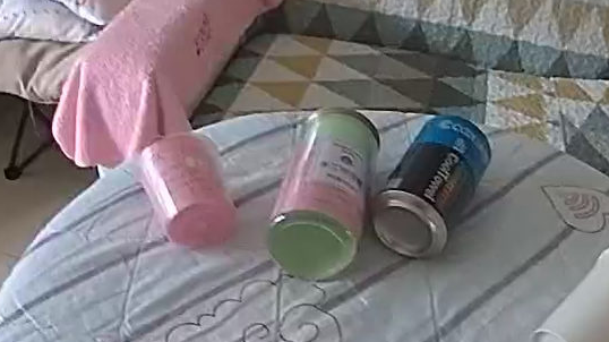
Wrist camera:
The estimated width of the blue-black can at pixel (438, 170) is 2.3 inches.
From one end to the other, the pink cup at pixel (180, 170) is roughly 3.5 inches.
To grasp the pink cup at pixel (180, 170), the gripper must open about 2.2 inches.
